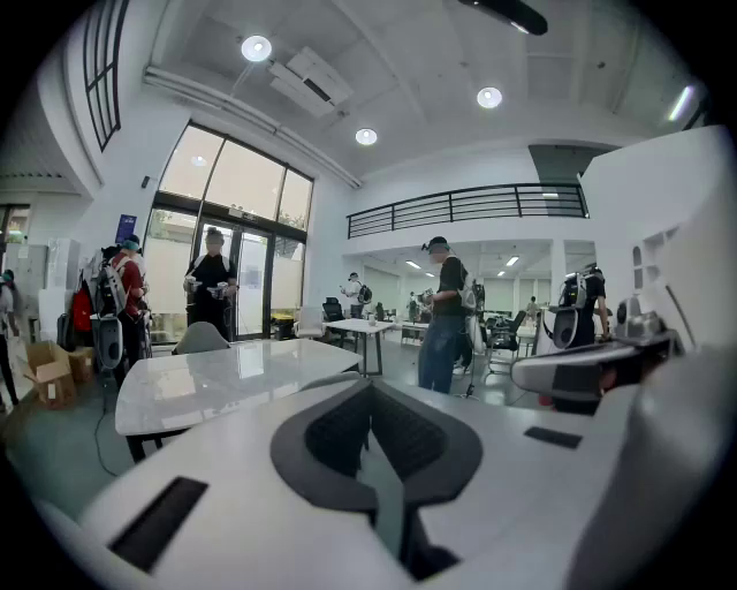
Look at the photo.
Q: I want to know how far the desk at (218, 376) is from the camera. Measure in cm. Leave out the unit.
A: 60.4
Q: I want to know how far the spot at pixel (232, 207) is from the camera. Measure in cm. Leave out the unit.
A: 278.9
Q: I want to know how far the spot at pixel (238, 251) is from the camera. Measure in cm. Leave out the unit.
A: 309.5
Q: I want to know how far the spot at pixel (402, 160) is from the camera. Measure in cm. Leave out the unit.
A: 431.9
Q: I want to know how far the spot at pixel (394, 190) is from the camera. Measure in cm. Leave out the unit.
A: 449.9
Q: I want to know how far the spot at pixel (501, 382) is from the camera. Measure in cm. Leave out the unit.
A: 191.9
